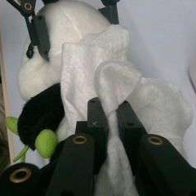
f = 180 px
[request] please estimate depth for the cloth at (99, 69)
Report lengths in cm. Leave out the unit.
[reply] 10.1
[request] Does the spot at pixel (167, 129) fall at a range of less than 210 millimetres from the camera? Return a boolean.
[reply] true
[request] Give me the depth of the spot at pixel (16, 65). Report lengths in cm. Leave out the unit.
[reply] 29.5
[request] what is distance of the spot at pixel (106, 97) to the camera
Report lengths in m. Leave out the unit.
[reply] 0.095
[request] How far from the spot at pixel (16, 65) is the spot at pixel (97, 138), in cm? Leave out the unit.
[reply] 26.9
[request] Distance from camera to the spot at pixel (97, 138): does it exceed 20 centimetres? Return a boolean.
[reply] false
